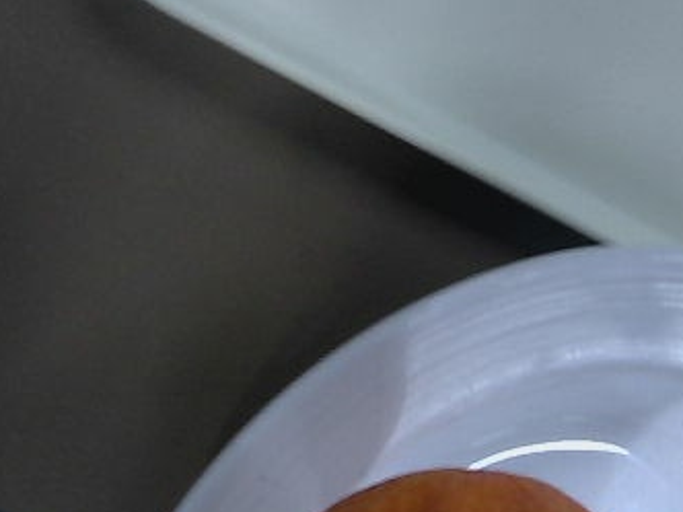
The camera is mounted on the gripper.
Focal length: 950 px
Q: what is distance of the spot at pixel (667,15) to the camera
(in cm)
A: Around 21.8 centimeters.
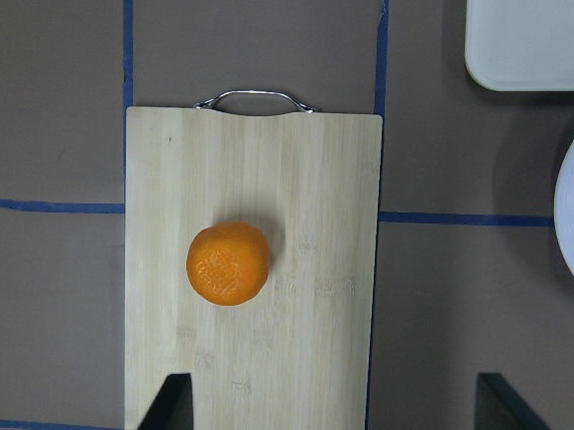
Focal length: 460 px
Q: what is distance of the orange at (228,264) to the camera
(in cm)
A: Around 38.1 centimeters.
